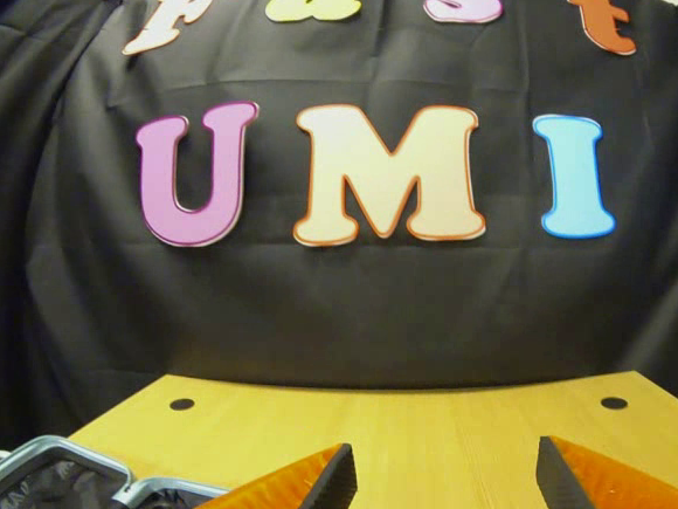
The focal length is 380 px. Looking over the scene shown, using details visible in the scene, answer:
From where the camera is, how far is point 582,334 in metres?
0.591

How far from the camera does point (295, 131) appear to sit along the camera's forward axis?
2.144ft

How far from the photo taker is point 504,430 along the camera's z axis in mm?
447

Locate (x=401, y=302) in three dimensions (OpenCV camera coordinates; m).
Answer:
(0.109, 0.096, 0.649)

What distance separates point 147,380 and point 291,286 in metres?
0.493

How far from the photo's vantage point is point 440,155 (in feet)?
2.013

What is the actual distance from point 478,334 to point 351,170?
406mm

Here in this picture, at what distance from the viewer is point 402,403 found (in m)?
0.581

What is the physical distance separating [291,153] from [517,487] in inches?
26.53

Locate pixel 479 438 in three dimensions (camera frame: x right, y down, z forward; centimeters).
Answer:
(18.3, 29.3, 43.7)

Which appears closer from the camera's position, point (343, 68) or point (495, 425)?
point (495, 425)

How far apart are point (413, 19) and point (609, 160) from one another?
52.9 cm

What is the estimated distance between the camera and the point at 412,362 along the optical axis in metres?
0.661

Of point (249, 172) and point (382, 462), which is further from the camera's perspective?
point (249, 172)

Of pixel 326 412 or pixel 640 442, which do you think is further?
pixel 326 412

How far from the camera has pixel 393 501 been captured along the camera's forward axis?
0.329m

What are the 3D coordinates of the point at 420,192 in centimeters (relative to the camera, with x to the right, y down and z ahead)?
(13.6, -12.3, 62.7)

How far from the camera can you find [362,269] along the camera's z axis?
65.3 centimetres

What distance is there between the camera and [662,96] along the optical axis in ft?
1.709

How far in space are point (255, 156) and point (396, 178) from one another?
26.8 cm

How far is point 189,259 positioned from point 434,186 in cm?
49.3
